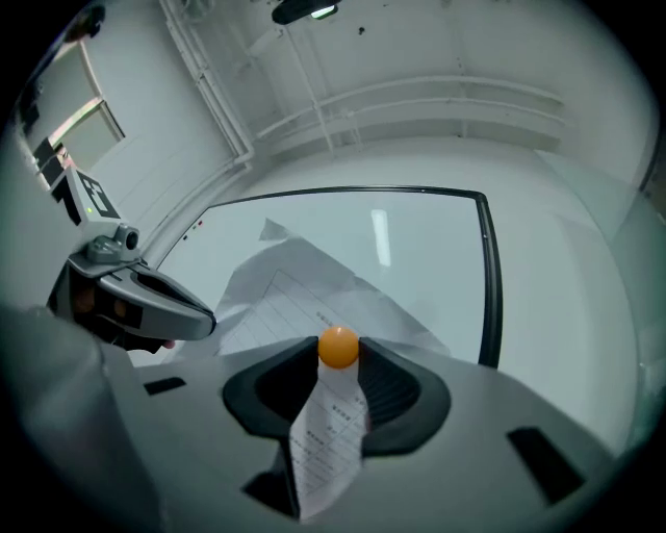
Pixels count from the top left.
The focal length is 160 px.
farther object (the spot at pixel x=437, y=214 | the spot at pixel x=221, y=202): The spot at pixel x=221, y=202
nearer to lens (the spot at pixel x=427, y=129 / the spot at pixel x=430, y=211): The spot at pixel x=430, y=211
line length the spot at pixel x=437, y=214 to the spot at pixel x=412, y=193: 69 mm
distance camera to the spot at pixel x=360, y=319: 145 mm
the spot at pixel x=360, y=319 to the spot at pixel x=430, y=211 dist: 181 mm
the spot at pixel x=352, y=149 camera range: 1516 mm
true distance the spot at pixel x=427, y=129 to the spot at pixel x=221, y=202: 2581 mm
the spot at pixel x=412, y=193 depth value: 238 mm
